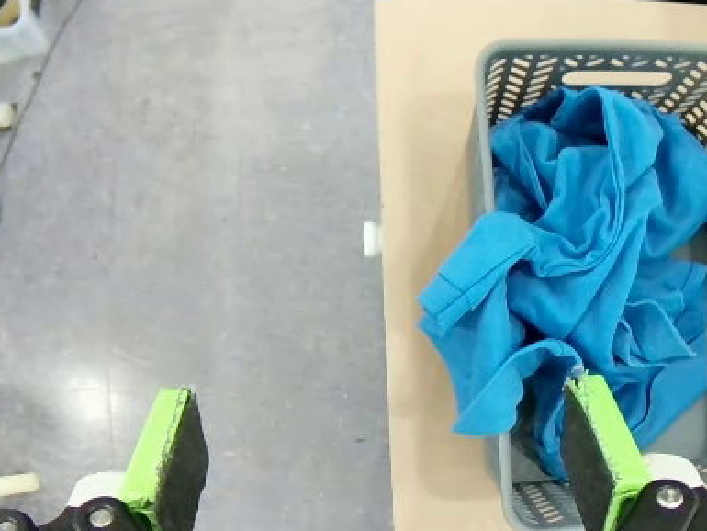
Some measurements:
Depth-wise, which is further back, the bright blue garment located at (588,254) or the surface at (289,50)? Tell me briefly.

The surface at (289,50) is the farther one.

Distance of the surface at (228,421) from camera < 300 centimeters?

Yes.

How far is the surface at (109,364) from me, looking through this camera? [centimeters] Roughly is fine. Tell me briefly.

Its depth is about 137 centimeters.

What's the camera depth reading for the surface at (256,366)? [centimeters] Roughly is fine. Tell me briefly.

It's 135 centimeters away.

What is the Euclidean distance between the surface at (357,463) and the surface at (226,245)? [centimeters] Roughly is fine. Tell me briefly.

Around 52 centimeters, point to point.

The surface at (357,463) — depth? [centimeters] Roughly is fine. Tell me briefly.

It's 131 centimeters away.

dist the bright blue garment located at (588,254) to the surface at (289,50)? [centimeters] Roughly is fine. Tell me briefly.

Roughly 121 centimeters in a straight line.

